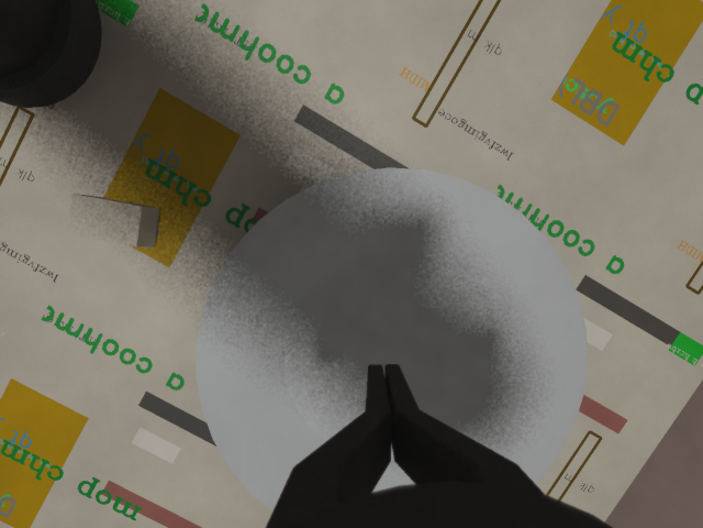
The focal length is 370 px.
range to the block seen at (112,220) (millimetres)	207
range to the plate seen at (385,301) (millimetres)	230
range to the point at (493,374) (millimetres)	236
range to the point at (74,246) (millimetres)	228
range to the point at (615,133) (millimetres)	226
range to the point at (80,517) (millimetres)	246
